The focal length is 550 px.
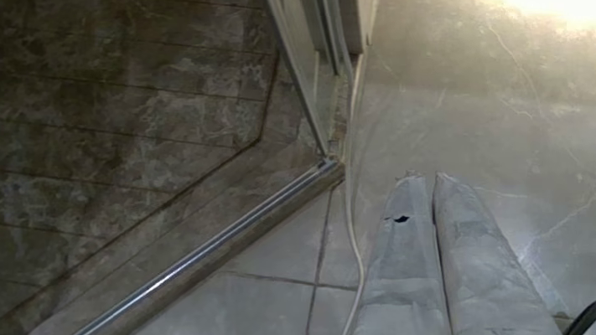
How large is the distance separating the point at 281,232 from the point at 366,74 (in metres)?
0.29

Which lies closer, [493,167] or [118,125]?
[493,167]

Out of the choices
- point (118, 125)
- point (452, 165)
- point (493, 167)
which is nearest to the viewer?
point (452, 165)

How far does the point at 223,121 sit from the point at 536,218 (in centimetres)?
49.9

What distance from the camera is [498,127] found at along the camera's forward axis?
2.721 feet

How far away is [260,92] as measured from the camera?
899mm

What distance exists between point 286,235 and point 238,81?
0.26m

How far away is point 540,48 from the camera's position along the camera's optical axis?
86.1 centimetres

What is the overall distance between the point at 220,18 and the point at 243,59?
0.292ft

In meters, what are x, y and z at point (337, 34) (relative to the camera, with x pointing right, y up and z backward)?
(0.057, 0.180, -0.770)

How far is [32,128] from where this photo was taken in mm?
937

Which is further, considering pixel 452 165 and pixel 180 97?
pixel 180 97

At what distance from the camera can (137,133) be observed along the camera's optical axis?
2.962ft

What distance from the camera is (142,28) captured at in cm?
97.4

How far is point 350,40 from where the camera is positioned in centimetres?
82.2

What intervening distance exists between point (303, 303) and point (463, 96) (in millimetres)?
404

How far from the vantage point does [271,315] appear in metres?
0.79

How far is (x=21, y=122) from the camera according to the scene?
944mm

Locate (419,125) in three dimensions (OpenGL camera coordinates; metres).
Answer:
(0.191, 0.066, -0.852)

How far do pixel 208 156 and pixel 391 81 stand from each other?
0.31 metres

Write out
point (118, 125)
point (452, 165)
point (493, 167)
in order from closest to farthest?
point (452, 165) < point (493, 167) < point (118, 125)

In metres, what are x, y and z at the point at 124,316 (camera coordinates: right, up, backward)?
(-0.236, -0.207, -0.792)

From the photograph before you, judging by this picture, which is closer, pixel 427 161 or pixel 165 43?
pixel 427 161
